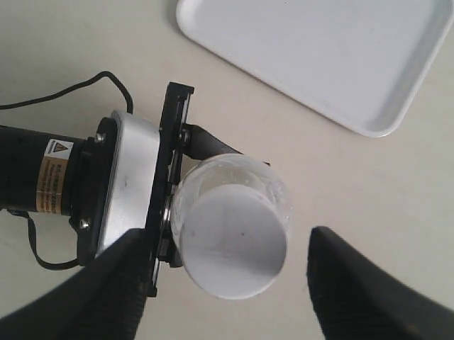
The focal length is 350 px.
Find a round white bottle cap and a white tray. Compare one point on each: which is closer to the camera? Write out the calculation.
Round white bottle cap: pixel (234, 237), depth ≈ 12.5 cm
White tray: pixel (353, 59), depth ≈ 37.8 cm
Comparison: 12.5 < 37.8
Closer: round white bottle cap
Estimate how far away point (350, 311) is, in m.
0.086
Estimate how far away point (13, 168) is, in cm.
24.2
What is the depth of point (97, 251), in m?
0.189
